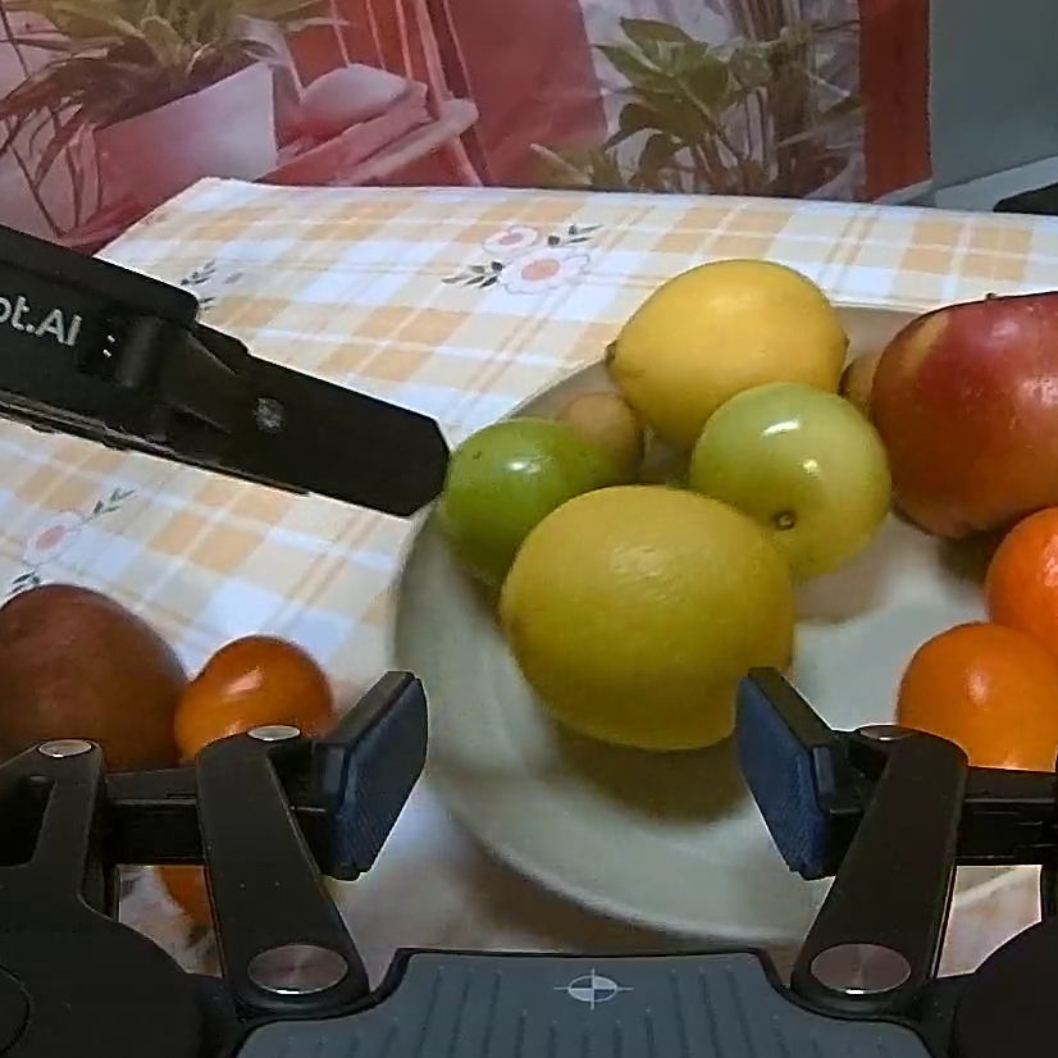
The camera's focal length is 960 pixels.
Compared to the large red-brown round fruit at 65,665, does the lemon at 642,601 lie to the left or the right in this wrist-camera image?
right
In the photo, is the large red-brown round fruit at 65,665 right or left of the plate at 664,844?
left
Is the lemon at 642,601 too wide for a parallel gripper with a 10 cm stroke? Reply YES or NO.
NO
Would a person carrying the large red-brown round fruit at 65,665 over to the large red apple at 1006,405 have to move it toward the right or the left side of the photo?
right
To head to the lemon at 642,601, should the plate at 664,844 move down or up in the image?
up
